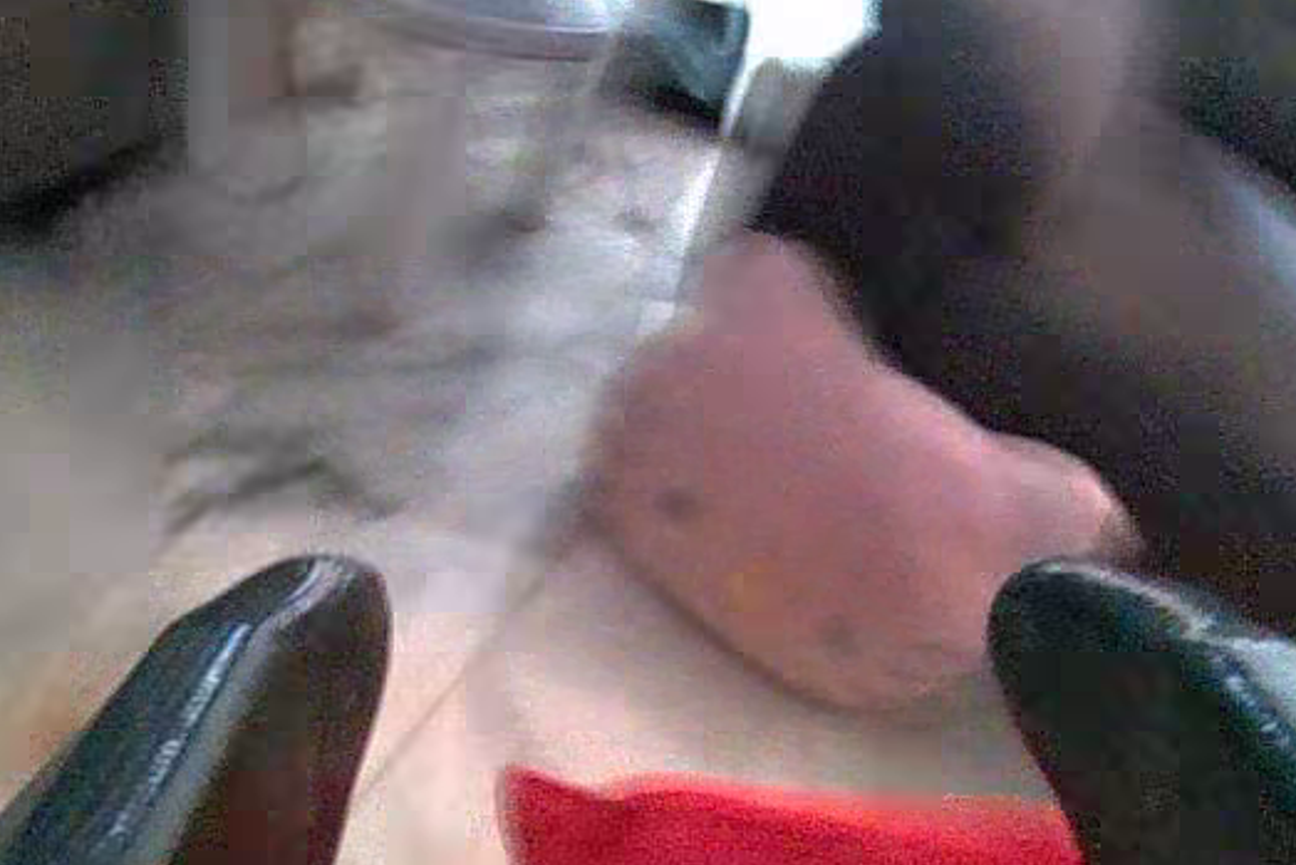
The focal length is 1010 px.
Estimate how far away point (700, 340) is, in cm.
85.5
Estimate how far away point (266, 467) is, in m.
0.874
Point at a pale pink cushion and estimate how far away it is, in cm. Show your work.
Location: (809, 496)
Edge pixels: (735, 649), (930, 392)
Apparent size = √((930 − 735)² + (649 − 392)²) = 323 px
Real size ≈ 28.8 cm
Distance from the camera = focal length × real size ÷ apparent size = 1010 × 28.8 ÷ 323 = 90.1 cm
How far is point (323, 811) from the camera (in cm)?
8.5
